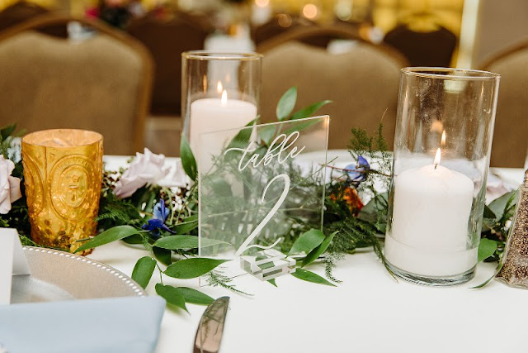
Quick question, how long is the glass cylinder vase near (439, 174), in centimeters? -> About 20.4 centimeters.
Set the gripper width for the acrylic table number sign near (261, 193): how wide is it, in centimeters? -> Somewhere near 13.6 centimeters.
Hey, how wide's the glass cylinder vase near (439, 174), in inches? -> 3.5 inches wide.
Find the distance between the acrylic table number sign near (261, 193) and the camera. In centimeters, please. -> Close to 87.4 centimeters.
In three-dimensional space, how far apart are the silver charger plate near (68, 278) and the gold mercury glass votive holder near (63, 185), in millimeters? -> 104 millimeters or so.
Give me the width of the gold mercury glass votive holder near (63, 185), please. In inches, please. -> About 2.9 inches across.
